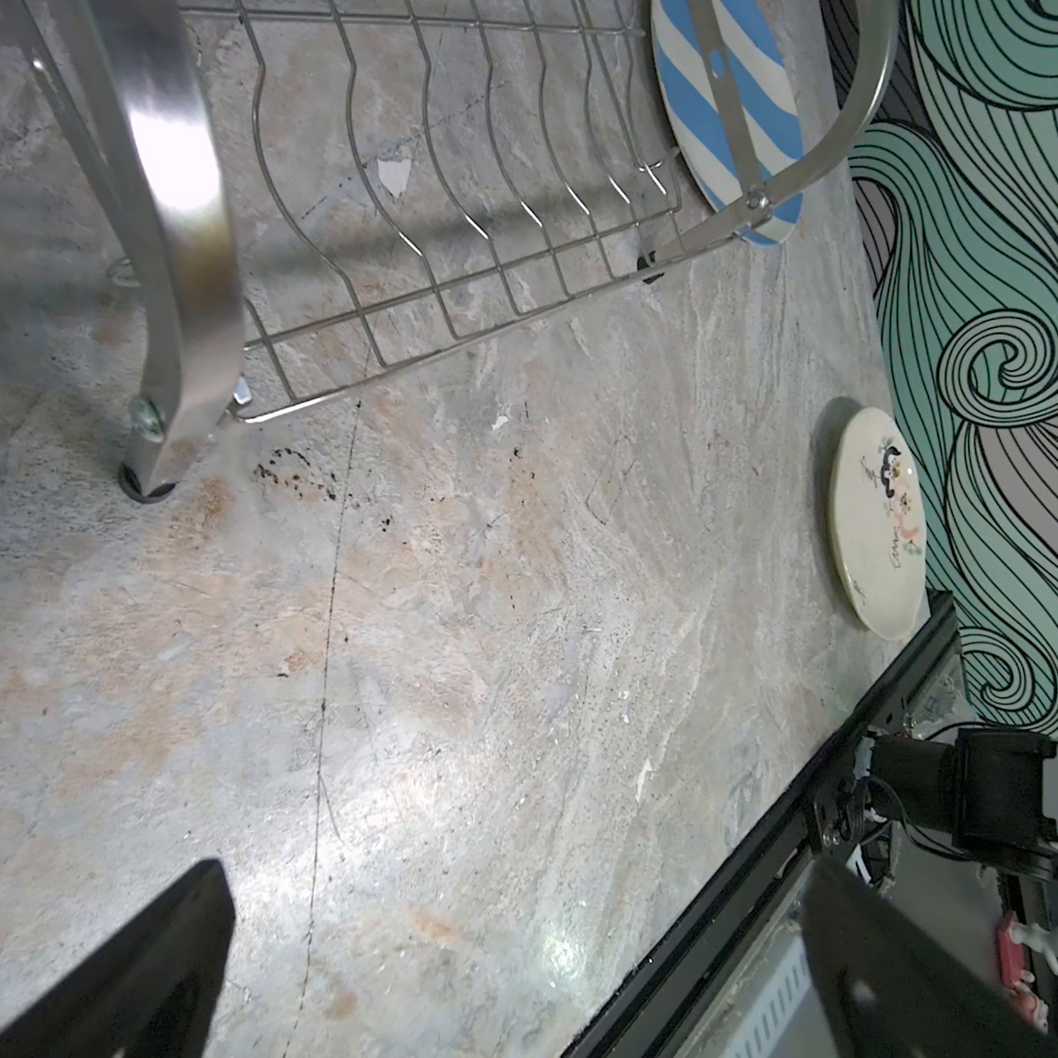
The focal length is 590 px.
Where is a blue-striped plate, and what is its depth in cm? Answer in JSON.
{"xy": [771, 128], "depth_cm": 49.0}
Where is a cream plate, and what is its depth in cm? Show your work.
Pixel: (875, 522)
Opposite edges: (858, 410), (895, 642)
Size in the image = √((895 − 858)² + (642 − 410)²) = 235 px
Actual size ≈ 20.6 cm
Depth = focal length × actual size ÷ size in the image = 590 × 20.6 ÷ 235 = 51.7 cm
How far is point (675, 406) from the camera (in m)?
0.387
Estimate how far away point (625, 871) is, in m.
0.325
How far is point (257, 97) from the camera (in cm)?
22.9
